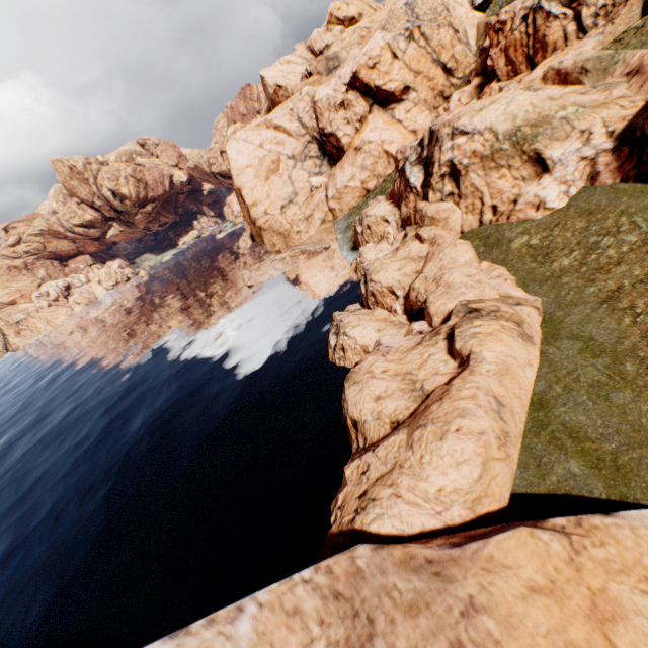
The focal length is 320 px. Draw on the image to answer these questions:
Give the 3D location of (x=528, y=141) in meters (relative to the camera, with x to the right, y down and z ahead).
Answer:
(12.96, -11.61, 20.58)

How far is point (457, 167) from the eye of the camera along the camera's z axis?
23375 mm

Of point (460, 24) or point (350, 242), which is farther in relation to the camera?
point (460, 24)

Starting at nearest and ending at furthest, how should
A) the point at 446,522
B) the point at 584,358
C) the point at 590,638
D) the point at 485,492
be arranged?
the point at 590,638 → the point at 446,522 → the point at 485,492 → the point at 584,358

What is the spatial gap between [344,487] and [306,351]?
16.2m

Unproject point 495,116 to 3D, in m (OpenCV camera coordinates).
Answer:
(11.51, -13.89, 21.73)

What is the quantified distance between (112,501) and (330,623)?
2177cm

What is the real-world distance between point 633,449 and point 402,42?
61766mm

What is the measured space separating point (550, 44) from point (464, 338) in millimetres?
43090

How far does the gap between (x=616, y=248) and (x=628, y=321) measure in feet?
14.8

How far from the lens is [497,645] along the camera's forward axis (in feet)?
16.6

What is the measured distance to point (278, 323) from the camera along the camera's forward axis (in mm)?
32188

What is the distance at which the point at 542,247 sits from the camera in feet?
58.5

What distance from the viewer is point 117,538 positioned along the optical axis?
18.5 m

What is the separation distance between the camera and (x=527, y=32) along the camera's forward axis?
37312mm

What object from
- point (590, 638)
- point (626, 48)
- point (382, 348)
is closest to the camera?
point (590, 638)

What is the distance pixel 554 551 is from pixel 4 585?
96.7 feet

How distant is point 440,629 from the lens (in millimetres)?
5266

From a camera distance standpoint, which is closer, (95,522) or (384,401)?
(384,401)

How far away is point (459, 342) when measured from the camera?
40.7 feet

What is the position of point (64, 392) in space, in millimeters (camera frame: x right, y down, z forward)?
(-37373, 9835, 46625)

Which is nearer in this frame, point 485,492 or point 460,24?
point 485,492

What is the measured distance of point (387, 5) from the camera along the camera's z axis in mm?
63406
